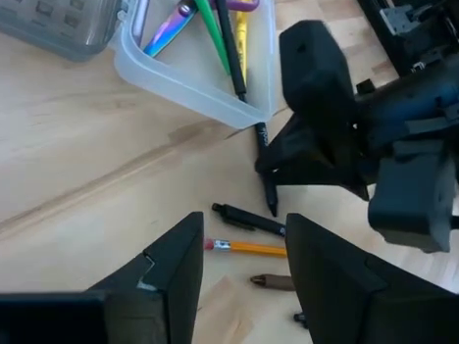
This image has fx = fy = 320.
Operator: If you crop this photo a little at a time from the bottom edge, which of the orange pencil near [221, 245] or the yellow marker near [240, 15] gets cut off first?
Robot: the orange pencil
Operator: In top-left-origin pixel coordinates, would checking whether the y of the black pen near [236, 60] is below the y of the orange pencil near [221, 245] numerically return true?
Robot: yes
